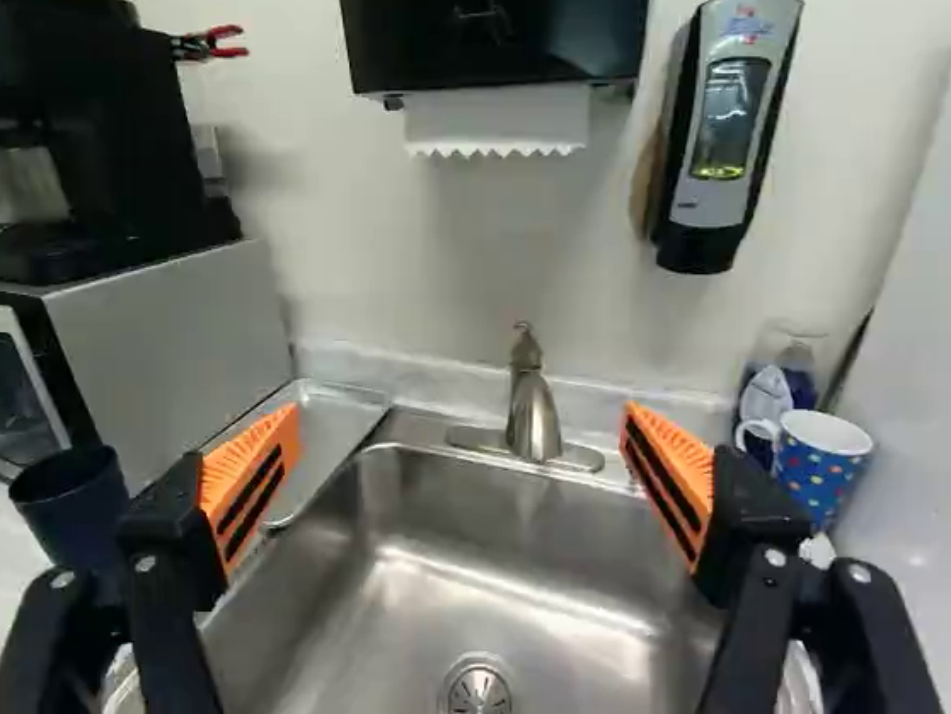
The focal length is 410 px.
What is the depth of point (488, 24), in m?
0.365
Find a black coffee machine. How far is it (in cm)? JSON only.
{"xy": [29, 62], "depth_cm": 42.0}
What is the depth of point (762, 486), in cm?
11.8
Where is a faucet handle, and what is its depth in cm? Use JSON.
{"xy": [527, 357], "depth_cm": 60.8}
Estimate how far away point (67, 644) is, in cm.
8.8
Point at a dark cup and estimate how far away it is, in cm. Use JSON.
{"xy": [72, 496], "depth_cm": 38.0}
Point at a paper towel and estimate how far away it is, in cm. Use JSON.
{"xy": [541, 118], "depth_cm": 41.1}
